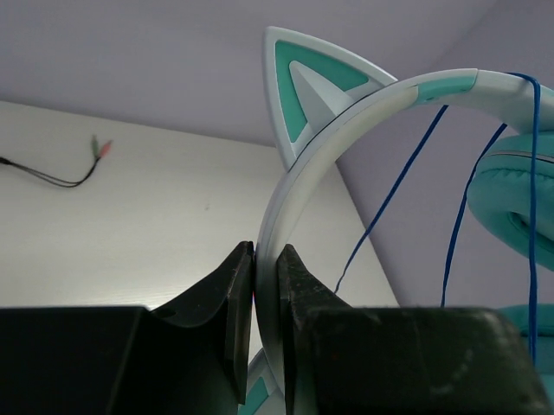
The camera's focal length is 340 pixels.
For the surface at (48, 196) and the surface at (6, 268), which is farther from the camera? surface at (48, 196)
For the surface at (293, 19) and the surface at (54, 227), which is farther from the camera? surface at (293, 19)
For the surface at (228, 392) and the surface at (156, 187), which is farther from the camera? surface at (156, 187)
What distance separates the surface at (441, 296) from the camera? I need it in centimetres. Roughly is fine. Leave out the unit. 76
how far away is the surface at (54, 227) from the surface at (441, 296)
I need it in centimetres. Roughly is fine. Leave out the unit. 77
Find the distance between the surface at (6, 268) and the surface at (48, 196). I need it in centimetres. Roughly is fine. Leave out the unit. 12
